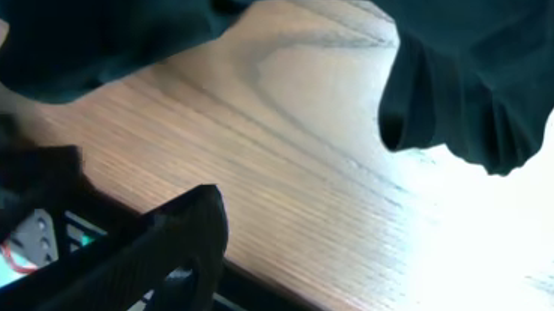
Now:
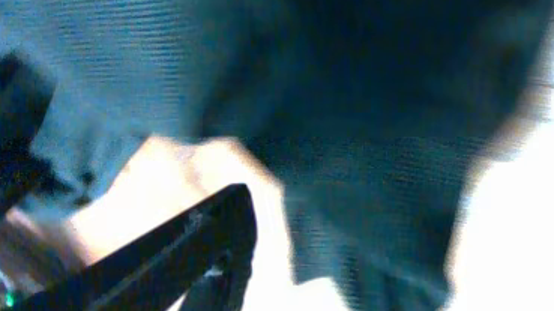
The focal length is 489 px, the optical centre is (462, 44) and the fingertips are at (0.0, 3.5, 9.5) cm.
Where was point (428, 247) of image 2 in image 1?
[538, 109]
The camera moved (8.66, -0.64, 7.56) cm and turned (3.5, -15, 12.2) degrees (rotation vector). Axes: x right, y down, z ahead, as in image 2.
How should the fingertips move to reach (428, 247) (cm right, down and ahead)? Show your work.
In image 1: (538, 109)
Lens distortion: small
With the camera's turn undone = (538, 109) rotated by (-3.5, 15, -12.2) degrees = (696, 113)
Shift in x = 696 - 428 = 268 px
Pixels from centre = 696 - 462 = 234 px
Depth = (focal length * move right - pixels from centre * move ahead) / shift = (489 * 8.66 - 234 * 7.56) / 268 = (4234.74 - 1769.04) / 268 = 2465.7 / 268 = 9.2 cm
Right of the camera = (x - centre x) * depth / focal length = (428 - 462) * 9.2 / 489 = -0.6 cm
Down from the camera = (y - centre y) * depth / focal length = (247 - 44) * 9.2 / 489 = 3.8 cm
Offset = (right, down, depth) - fingertips = (-0.6, 3.8, 9.2) - (0.0, 3.5, 9.5) = (-0.6, 0.3, -0.3) cm
Between the fingers? yes
